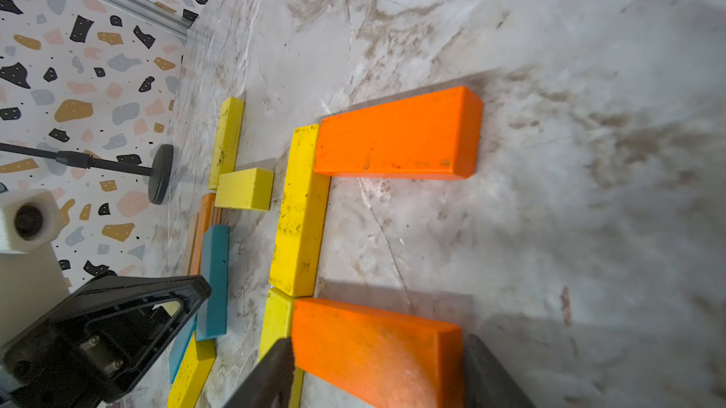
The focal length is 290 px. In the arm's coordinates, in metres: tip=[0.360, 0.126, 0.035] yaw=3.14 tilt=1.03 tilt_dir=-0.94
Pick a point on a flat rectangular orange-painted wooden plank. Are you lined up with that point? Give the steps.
Flat rectangular orange-painted wooden plank: at (373, 362)
Going straight down, the gripper lands at: (395, 350)
Offset right in the image: about -0.010 m
Offset up in the image: about -0.006 m
Image right, in the arm's axes = (cos(yaw), sin(yaw)) = (cos(3.14), sin(3.14)) = (-1.000, 0.002)
Image up, in the arm's axes = (-sin(yaw), cos(yaw)) = (-0.002, -1.000)
Move = offset right * image right + offset up * image up = -0.010 * (-1.000, 0.002) + (-0.006) * (-0.002, -1.000) = (0.010, 0.006) m
Goal = tip + move = (0.360, 0.126) + (0.010, 0.006) = (0.370, 0.132) m
Length of the move = sqrt(0.010^2 + 0.006^2) = 0.012 m
Lined up (within 0.02 m)? 0.012 < 0.02, so yes
